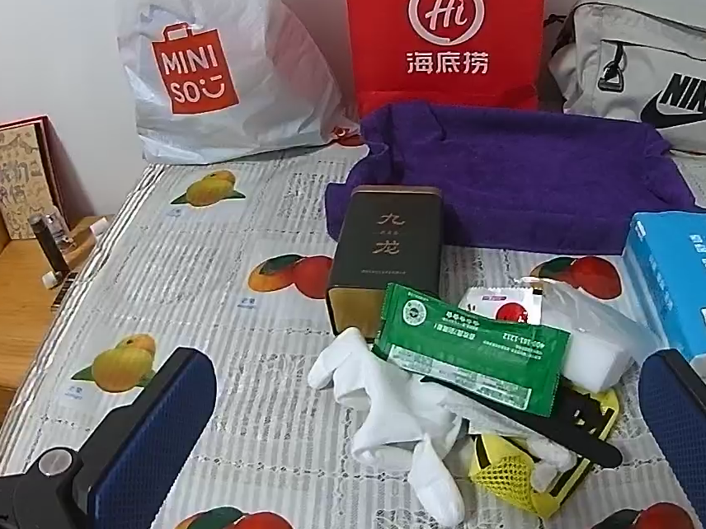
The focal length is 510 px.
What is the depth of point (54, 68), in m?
0.638
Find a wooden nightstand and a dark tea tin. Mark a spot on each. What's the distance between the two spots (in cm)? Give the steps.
Wooden nightstand: at (17, 304), depth ≈ 60.4 cm
Dark tea tin: at (388, 250), depth ≈ 36.9 cm
Gap across the image ≈ 64.2 cm
Depth gap = 60.4 - 36.9 = 23.5 cm
Straight-line distance = sqrt(gap across the image^2 + depth gap^2) = sqrt(64.2^2 + 23.5^2) = 68.4 cm
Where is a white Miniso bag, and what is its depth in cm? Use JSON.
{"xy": [207, 32], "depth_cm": 45.4}
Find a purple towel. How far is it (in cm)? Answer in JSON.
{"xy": [512, 172], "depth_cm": 55.2}
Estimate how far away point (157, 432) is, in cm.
7.8
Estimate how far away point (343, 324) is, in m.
0.370
